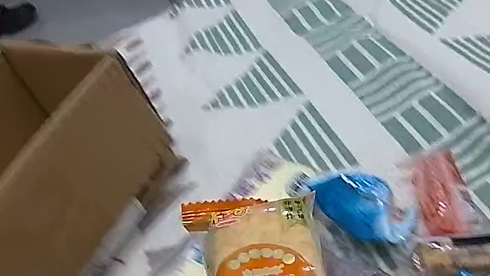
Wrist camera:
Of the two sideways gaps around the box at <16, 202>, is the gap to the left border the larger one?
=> No
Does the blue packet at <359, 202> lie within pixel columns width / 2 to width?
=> Yes
